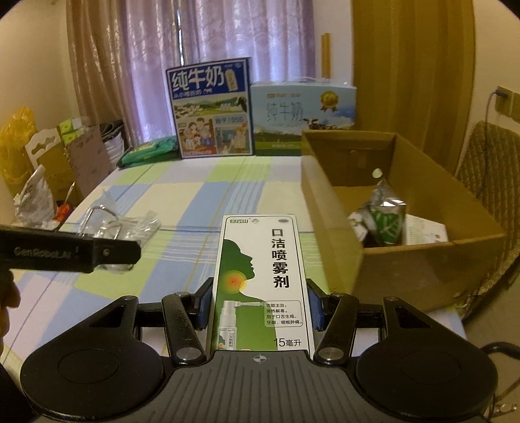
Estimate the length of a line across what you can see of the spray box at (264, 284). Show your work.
Actual size: about 5.0 cm
Edges: (213, 284), (306, 285)
Apparent size = sqrt((306 - 213)^2 + (285 - 284)^2) = 93 px
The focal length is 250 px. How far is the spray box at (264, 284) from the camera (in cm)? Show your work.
Distance from the camera = focal length * actual size / apparent size = 250 * 5.0 / 93 = 13.4 cm
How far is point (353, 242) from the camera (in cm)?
20.1
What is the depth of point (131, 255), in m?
0.161
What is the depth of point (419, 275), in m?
0.202
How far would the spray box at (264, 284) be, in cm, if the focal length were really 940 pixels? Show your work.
Distance from the camera = focal length * actual size / apparent size = 940 * 5.0 / 93 = 50.5 cm
